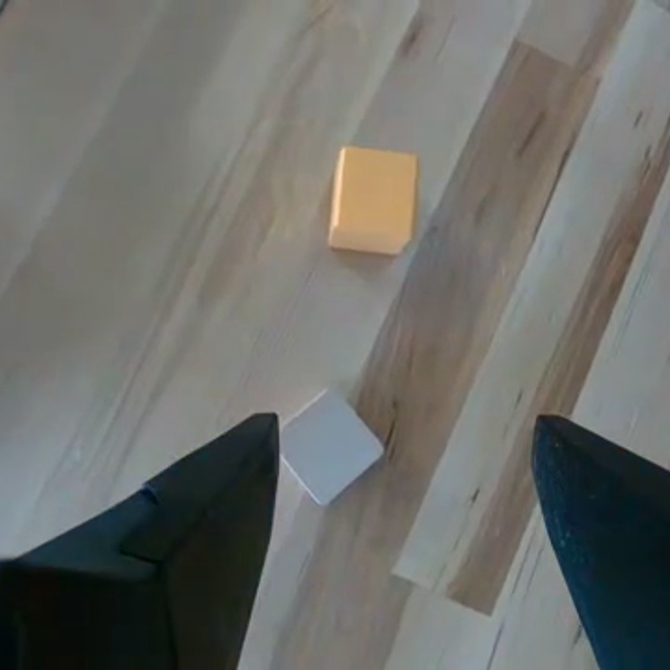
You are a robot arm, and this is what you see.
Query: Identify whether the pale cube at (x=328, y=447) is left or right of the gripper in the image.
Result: Left.
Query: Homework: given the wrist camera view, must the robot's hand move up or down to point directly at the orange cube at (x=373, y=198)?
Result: Up.
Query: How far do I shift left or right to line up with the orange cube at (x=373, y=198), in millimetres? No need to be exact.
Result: Left: 7 mm.
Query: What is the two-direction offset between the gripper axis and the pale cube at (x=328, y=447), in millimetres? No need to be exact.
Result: Left: 22 mm, down: 48 mm.
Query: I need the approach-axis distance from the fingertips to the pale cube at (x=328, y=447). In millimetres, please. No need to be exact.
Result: 82 mm.
